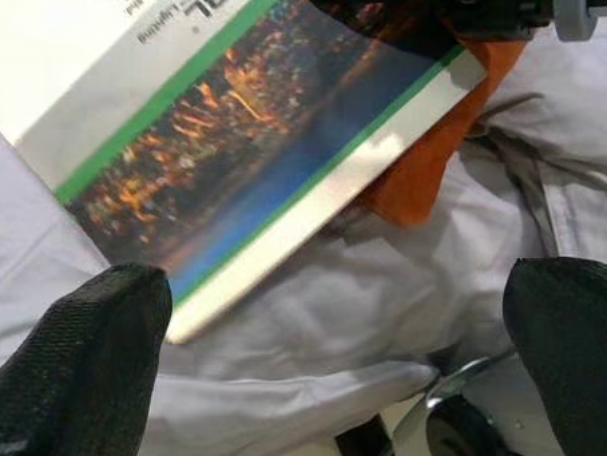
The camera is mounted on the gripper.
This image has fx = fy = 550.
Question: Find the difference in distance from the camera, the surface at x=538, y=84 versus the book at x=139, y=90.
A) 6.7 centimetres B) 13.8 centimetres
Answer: A

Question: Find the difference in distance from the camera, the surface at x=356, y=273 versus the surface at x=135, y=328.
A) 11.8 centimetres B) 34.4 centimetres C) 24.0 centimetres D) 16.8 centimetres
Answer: C

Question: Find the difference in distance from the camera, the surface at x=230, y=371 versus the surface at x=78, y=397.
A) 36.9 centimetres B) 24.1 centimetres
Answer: B

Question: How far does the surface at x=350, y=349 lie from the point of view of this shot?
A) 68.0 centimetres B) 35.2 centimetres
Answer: B

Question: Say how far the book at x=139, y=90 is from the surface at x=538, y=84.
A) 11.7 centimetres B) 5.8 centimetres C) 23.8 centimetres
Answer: C

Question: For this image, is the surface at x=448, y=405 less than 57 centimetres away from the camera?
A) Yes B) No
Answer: A

